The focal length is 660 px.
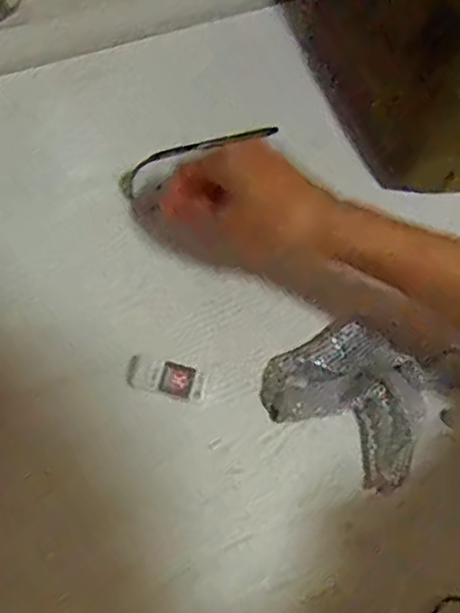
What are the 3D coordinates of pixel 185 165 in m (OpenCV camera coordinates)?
(-0.027, -0.087, 0.407)

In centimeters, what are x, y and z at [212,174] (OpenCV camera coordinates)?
(-1.0, -7.9, 38.9)

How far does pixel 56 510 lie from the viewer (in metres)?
0.387

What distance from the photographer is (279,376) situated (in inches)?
17.10

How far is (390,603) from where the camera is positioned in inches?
14.87

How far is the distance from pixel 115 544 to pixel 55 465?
0.186ft

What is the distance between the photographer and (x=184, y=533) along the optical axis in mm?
396

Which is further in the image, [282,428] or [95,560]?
[282,428]

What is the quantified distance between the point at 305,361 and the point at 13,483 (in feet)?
0.620

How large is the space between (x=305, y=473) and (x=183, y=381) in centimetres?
9.4

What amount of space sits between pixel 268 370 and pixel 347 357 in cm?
5.3

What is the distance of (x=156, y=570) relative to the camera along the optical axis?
38.5 centimetres

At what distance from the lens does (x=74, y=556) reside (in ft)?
1.248

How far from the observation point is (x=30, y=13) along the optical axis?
1.834ft

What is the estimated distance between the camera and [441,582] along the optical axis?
1.266ft

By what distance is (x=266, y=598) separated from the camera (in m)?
0.378

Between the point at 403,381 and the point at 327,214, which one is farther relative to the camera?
the point at 403,381

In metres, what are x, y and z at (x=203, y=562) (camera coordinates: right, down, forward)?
(-0.014, 0.146, 0.389)

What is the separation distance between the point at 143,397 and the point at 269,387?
82 mm

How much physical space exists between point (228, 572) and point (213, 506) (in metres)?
0.037
